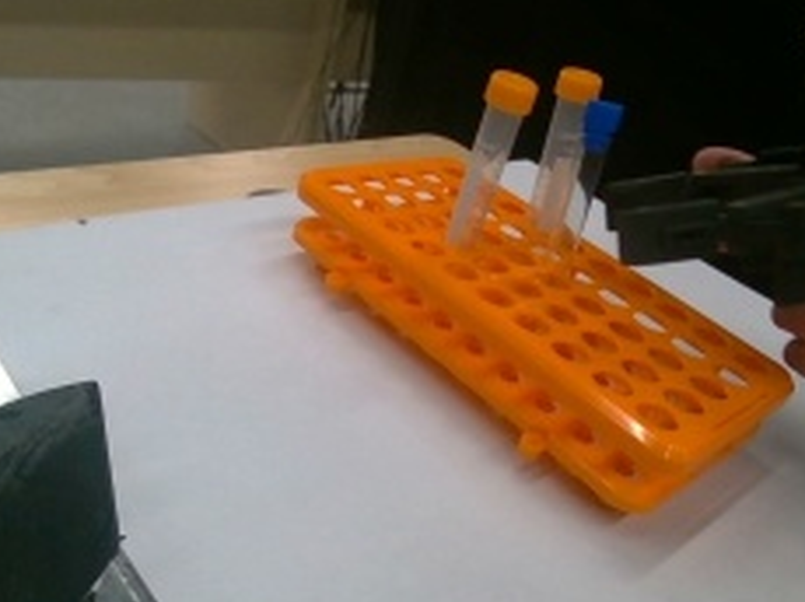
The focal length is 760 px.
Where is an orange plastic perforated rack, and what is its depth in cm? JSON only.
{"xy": [635, 390], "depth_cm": 30.9}
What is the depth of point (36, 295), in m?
0.339
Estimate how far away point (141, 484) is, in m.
0.270
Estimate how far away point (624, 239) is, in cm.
31.6
